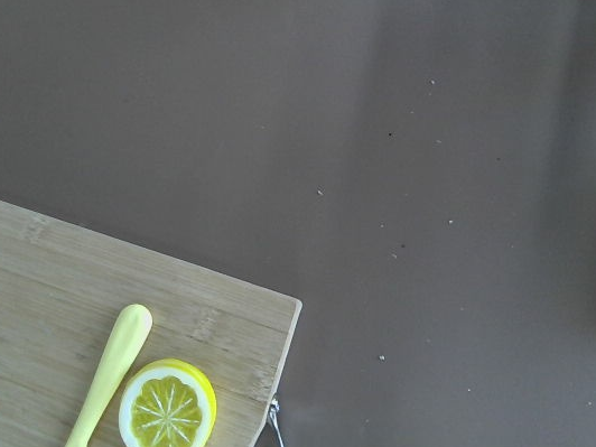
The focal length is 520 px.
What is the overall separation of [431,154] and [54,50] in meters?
0.28

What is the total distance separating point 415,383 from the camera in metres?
0.33

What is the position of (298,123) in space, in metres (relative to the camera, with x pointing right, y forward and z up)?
(0.000, 0.348, 0.067)

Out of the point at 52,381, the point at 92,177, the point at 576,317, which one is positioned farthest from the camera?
the point at 92,177

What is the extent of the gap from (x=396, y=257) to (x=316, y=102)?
116 mm

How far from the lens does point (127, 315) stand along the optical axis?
0.33 m

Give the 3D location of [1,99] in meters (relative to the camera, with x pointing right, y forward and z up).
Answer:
(-0.218, 0.383, 0.092)

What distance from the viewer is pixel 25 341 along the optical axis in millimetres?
349

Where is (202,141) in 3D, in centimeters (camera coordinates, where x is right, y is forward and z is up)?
(-6.6, 35.7, 5.6)

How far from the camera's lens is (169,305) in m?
0.34

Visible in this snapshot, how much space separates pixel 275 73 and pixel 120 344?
20.4 cm

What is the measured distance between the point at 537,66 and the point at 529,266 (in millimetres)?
128

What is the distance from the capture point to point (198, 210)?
354 millimetres

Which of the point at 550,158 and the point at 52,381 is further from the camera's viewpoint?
the point at 52,381

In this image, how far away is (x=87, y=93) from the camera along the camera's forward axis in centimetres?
37.3

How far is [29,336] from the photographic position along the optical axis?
34.9 cm

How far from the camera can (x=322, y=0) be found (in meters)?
0.35

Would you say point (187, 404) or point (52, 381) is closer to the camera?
point (187, 404)

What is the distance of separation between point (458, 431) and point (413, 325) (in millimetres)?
69

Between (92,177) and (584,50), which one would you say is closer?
(584,50)

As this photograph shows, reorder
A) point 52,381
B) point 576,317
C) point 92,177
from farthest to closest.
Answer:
point 92,177 → point 52,381 → point 576,317

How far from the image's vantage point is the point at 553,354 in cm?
31.3

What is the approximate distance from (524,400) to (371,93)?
0.21 meters
